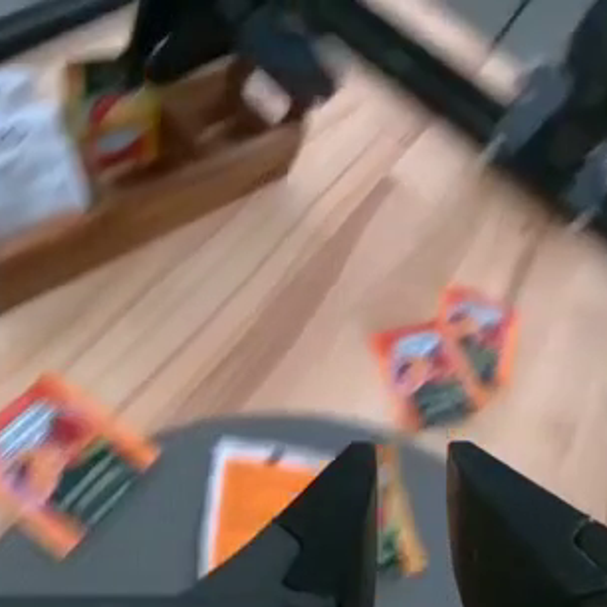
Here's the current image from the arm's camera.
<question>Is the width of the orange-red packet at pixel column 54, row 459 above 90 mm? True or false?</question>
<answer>false</answer>
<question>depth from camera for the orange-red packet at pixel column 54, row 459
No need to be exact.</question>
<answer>317 mm</answer>
